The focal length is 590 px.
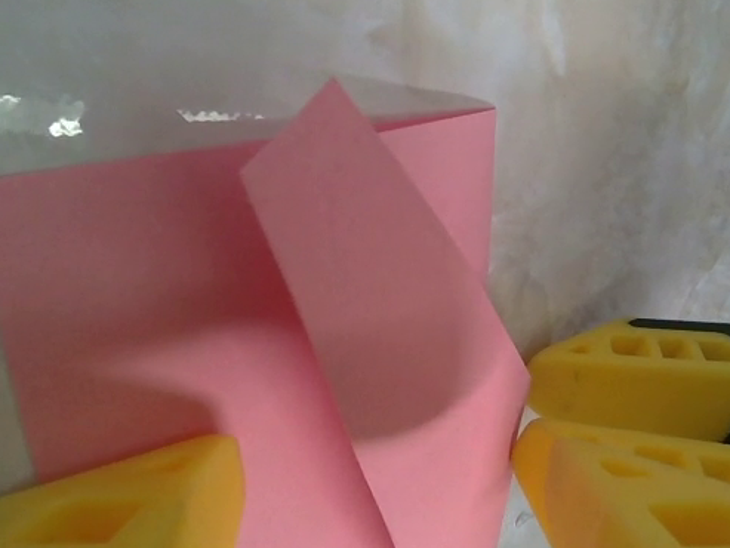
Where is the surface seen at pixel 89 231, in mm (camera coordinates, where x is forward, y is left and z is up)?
(74, 34, 5)

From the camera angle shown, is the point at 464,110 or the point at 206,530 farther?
the point at 464,110

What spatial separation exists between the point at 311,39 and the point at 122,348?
0.171ft

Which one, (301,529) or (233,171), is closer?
(233,171)

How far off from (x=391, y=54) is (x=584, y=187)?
0.085 meters

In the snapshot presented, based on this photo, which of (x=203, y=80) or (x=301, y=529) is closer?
(x=203, y=80)

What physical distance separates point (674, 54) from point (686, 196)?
0.064 metres

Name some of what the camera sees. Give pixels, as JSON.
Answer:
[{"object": "paper", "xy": [372, 277]}]

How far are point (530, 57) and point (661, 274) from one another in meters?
0.136

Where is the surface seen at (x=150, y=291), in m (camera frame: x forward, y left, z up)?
(0.081, 0.029, -0.002)

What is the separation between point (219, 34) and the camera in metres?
0.077

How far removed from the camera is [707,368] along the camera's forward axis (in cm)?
13.4

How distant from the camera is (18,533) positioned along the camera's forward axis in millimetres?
64

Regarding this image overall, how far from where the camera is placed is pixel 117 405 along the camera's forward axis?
0.083m

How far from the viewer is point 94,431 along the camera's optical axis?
82 millimetres

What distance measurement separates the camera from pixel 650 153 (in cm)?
18.5

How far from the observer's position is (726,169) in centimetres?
24.9

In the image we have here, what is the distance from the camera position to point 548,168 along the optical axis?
0.471 ft
